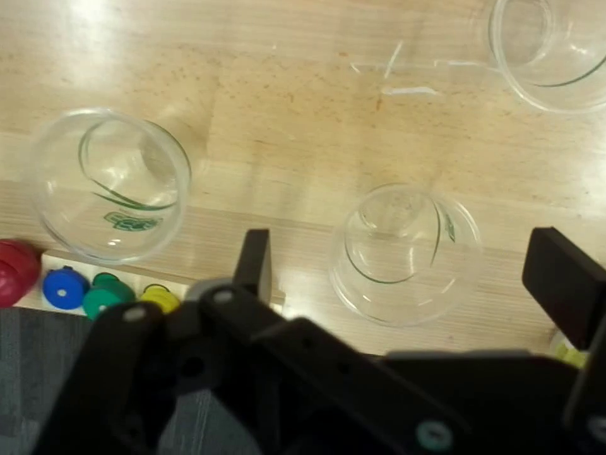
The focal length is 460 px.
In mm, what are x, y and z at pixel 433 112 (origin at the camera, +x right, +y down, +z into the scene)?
(100, -89, 352)

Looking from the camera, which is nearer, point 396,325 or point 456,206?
point 456,206

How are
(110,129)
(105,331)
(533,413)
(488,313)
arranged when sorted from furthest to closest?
(488,313) > (110,129) > (105,331) > (533,413)

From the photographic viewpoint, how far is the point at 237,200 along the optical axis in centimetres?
39.2

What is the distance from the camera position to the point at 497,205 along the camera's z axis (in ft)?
1.227

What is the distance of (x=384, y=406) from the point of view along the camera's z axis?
71 mm

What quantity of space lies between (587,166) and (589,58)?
0.267 feet

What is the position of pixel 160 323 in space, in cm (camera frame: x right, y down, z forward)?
(-3.1, 2.1, 10.3)

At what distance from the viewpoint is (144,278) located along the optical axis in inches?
16.27

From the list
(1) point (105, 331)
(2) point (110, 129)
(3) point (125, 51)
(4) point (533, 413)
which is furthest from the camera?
(2) point (110, 129)

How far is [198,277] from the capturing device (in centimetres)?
42.2

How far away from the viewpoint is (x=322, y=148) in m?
0.370

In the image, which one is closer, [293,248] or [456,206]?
[456,206]

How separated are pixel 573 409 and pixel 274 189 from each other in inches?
12.92

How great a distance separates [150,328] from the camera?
10.0 cm

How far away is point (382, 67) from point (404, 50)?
0.79 inches

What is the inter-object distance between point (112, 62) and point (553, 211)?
1.206 feet

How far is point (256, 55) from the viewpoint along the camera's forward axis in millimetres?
349

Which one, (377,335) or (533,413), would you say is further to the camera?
(377,335)

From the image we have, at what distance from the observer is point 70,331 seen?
1.540 metres

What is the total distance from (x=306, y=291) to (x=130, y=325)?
322 mm

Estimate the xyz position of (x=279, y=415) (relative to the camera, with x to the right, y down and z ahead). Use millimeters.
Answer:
(-5, 40, 100)

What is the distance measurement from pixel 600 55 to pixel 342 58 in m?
0.186
